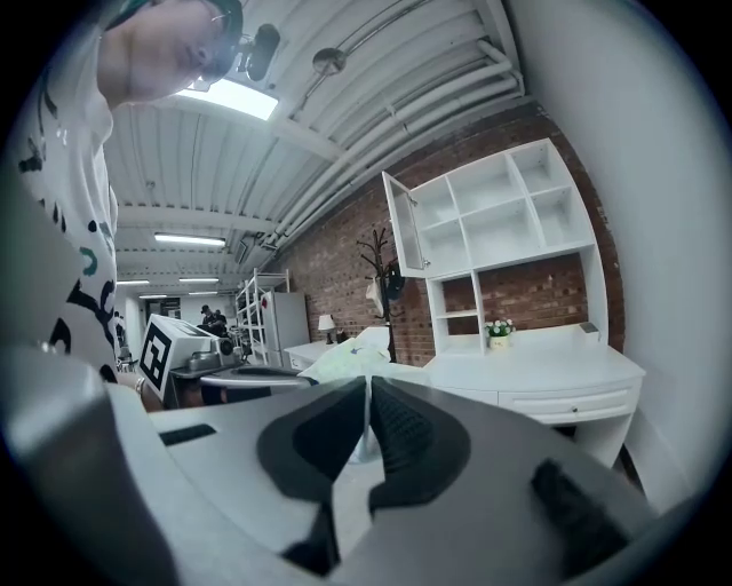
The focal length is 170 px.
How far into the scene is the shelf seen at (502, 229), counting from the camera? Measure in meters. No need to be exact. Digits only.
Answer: 1.0
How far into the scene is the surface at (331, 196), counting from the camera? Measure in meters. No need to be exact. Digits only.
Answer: 2.0
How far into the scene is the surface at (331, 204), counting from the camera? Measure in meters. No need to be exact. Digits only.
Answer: 2.2
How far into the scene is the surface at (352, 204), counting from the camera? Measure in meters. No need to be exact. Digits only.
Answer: 2.0
